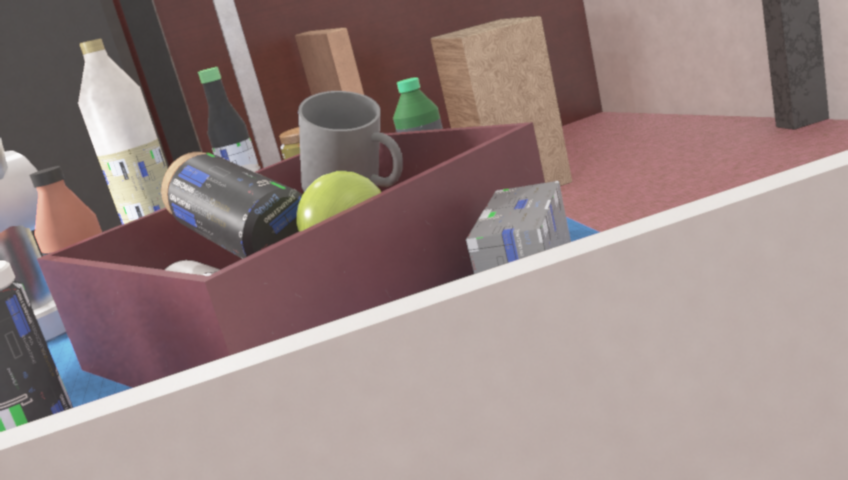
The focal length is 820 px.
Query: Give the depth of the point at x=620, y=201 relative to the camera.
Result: 114.5 inches
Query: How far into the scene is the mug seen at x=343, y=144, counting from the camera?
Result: 33.9 inches
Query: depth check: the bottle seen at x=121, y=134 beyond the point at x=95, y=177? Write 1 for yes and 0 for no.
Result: 0
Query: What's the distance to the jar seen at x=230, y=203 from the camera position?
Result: 28.7 inches
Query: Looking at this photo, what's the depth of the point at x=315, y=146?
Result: 34.2 inches
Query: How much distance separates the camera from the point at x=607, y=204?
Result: 114.6 inches
